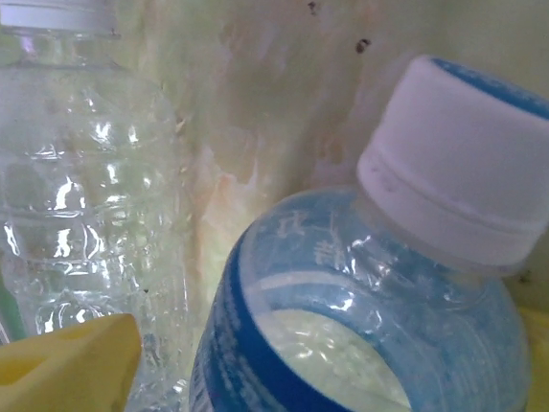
Toward which side of the picture must the white cap at <470, 162> be pushed to come into line with the gripper?
left
Which side should the blue label at <526, 101> be moved toward, right or left in this photo, to come in line with the gripper?
left
What's the vertical direction in the image for the gripper to retreat from the blue label at <526, 101>?
down
